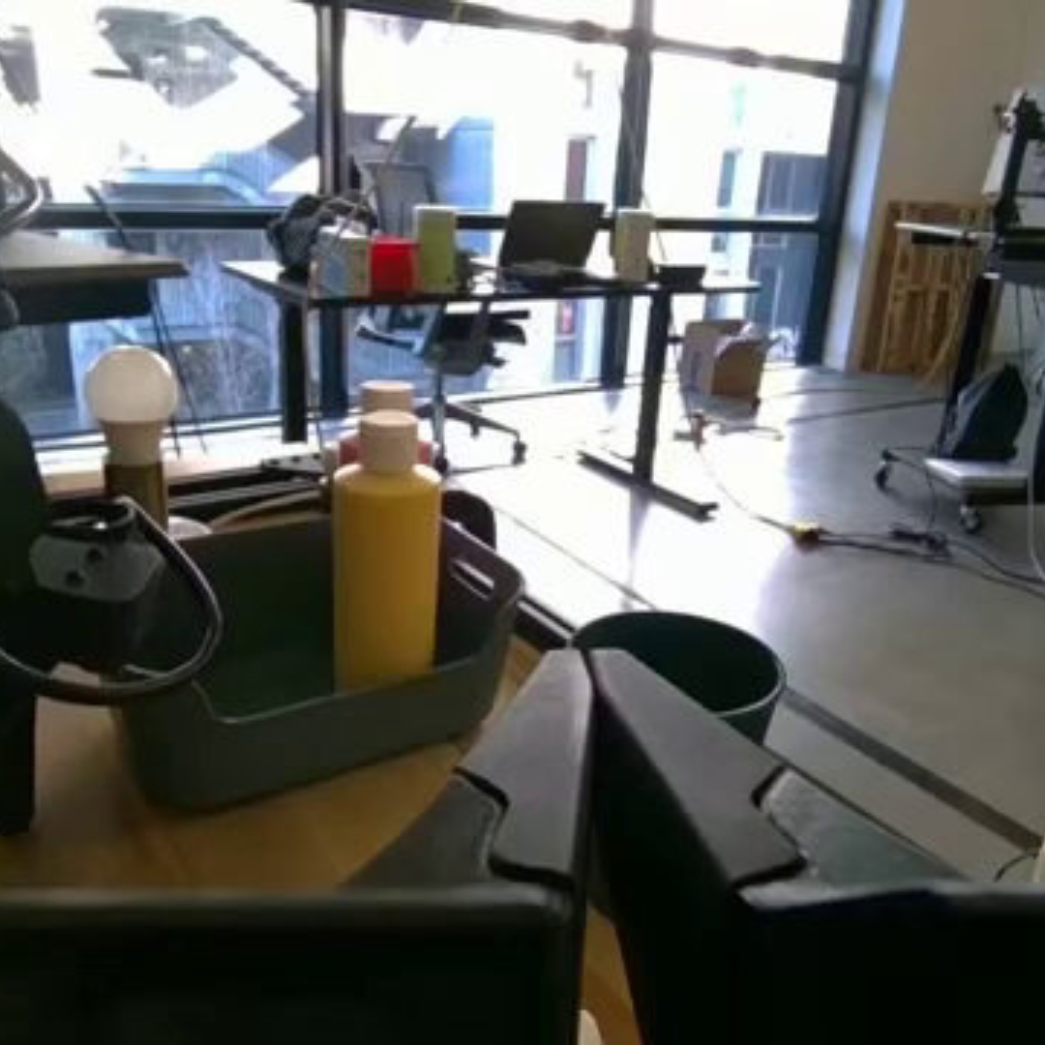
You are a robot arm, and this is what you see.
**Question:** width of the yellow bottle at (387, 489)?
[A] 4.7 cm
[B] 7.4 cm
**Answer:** [A]

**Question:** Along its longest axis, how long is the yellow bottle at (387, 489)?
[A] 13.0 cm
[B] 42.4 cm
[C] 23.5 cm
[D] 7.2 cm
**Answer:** [A]

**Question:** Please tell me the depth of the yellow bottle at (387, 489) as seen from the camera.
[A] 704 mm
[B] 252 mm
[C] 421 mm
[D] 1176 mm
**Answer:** [C]

